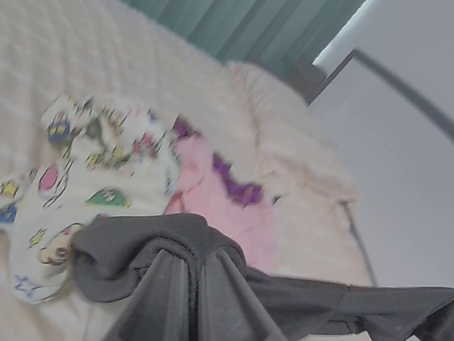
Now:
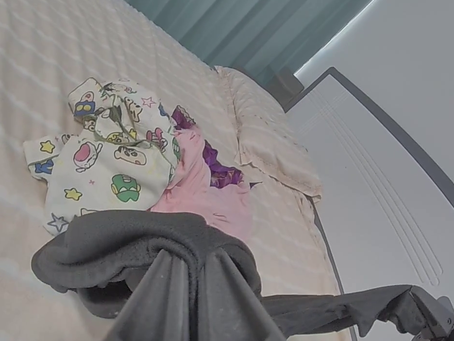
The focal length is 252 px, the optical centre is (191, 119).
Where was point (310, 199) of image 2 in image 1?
[343, 204]
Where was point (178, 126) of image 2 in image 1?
[181, 137]
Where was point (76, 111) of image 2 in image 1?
[50, 136]
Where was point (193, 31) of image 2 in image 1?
[200, 26]
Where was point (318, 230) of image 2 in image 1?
[354, 241]
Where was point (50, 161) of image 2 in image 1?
[12, 206]
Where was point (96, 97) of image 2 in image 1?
[70, 114]
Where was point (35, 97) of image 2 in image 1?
[3, 125]
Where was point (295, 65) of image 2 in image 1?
[314, 52]
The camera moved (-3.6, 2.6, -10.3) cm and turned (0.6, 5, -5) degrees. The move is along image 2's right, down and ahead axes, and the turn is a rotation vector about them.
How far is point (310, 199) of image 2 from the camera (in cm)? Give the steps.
Same point in image 1: (343, 204)
Lens distortion: too large to triangulate
Depth ≈ 89.3 cm
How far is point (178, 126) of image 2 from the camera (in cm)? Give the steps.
Same point in image 1: (181, 137)
Lens distortion: small
With the camera's turn undone = (181, 137) rotated by (-0.6, -5, 5) degrees = (157, 138)
Disparity in x = 157 − 178 = -21 px
Pixels from centre = 157 − 191 = -34 px
Depth = (focal length × move right − pixels from centre × move ahead) ÷ disparity = (252 × (-3.6) − (-34) × (-10.3)) ÷ (-21) = (-907.2 − 350.2) ÷ (-21) = -1257.4 ÷ (-21) = 59.9 cm
